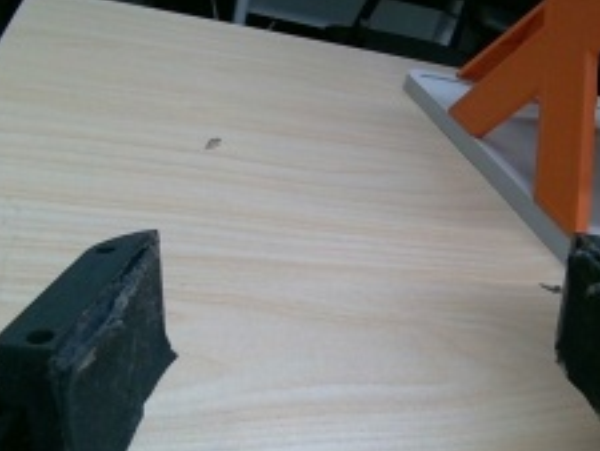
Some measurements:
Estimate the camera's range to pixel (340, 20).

It's 76.8 in away.

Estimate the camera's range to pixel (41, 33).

It's 14.0 in away.

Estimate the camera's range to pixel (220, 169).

It's 10.7 in away.

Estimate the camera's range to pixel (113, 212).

It's 8.8 in away.

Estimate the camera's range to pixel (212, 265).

It's 8.4 in away.

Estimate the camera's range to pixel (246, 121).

It's 12.7 in away.

